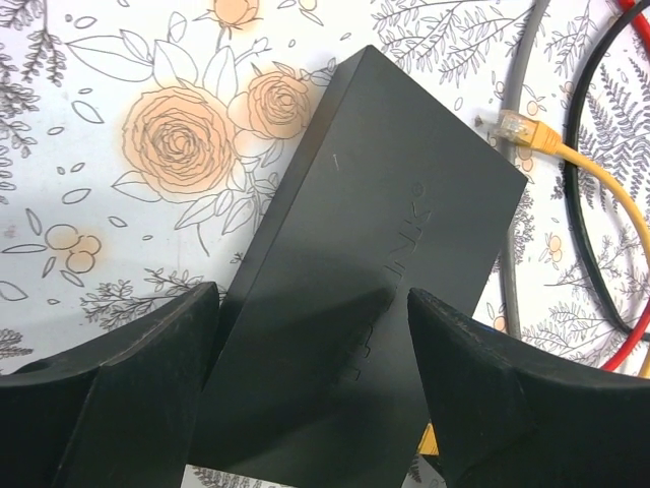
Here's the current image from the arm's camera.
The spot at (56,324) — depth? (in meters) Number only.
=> 0.132
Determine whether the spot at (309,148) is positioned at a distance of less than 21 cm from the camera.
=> Yes
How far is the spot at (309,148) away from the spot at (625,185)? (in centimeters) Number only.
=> 23.5
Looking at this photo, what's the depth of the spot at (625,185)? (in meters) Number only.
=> 0.259
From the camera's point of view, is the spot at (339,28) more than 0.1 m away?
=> Yes
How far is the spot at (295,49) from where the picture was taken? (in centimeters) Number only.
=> 15.8
